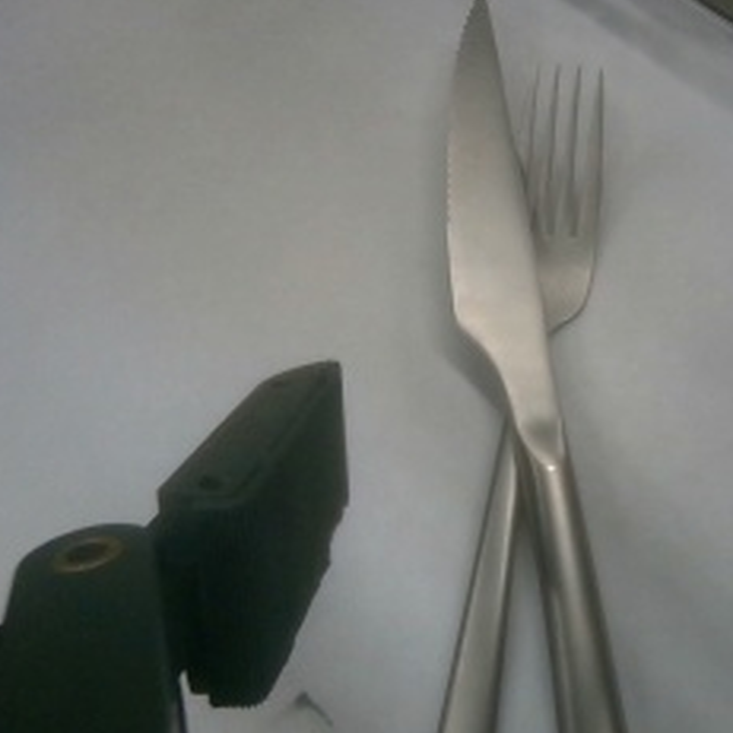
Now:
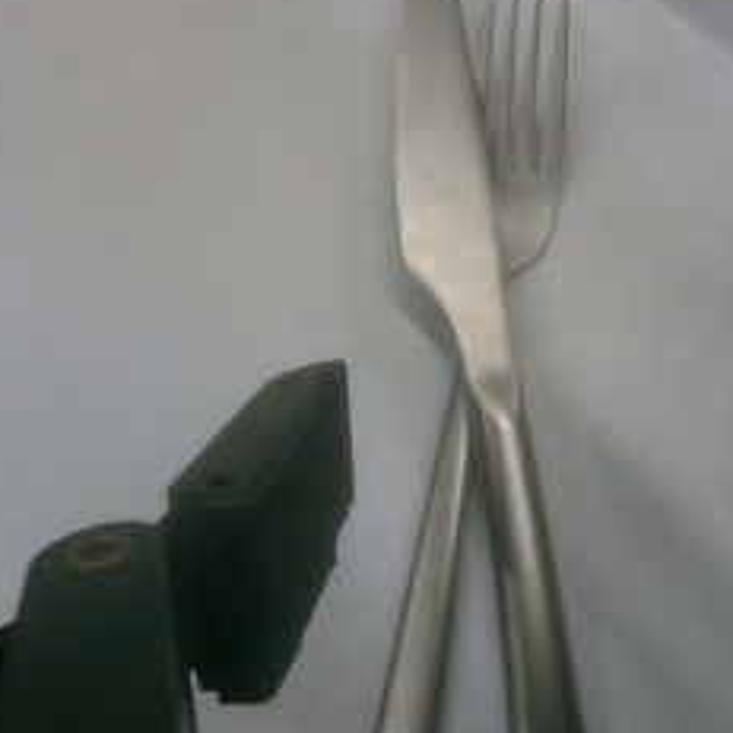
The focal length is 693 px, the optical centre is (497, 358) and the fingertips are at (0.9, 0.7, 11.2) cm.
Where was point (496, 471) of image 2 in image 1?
[543, 511]
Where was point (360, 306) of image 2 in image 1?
[411, 359]
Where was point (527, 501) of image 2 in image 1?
[573, 539]
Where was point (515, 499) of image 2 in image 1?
[561, 537]
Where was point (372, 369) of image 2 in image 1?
[423, 417]
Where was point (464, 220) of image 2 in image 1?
[511, 281]
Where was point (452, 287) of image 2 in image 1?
[500, 342]
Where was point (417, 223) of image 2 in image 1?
[467, 285]
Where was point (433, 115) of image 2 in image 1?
[480, 187]
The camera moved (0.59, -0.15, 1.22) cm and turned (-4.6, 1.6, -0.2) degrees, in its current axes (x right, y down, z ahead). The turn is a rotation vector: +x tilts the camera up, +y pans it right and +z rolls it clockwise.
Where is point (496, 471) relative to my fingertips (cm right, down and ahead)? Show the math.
Match in image 1: (543, 511)
Lens distortion: small
Without the rotation = (543, 511) rotated by (4.6, -1.6, 0.2) degrees = (523, 453)
Disparity in x = 523 - 496 = 27 px
Pixels from centre = 523 - 497 = 26 px
Depth = (focal length * move right - pixels from centre * move ahead) / disparity = (693 * 0.59 - 26 * 1.22) / 27 = (408.87 - 31.72) / 27 = 377.15 / 27 = 14.0 cm
Right of the camera = (x - centre x) * depth / focal length = (496 - 497) * 14.0 / 693 = 0.0 cm
Down from the camera = (y - centre y) * depth / focal length = (471 - 358) * 14.0 / 693 = 2.3 cm
Offset = (right, down, depth) - fingertips = (0.0, 2.3, 14.0) - (0.9, 0.7, 11.2) = (-0.9, 1.6, 2.8) cm
Between the fingers? no
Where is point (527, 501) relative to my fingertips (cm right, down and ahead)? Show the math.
Match in image 1: (573, 539)
Lens distortion: small
Without the rotation = (573, 539) rotated by (4.6, -1.6, 0.2) degrees = (552, 480)
Disparity in x = 552 - 527 = 25 px
Pixels from centre = 552 - 497 = 55 px
Depth = (focal length * move right - pixels from centre * move ahead) / disparity = (693 * 0.59 - 55 * 1.22) / 25 = (408.87 - 67.1) / 25 = 341.77 / 25 = 13.7 cm
Right of the camera = (x - centre x) * depth / focal length = (527 - 497) * 13.7 / 693 = 0.6 cm
Down from the camera = (y - centre y) * depth / focal length = (501 - 358) * 13.7 / 693 = 2.8 cm
Offset = (right, down, depth) - fingertips = (0.6, 2.8, 13.7) - (0.9, 0.7, 11.2) = (-0.3, 2.1, 2.5) cm
Between the fingers? no
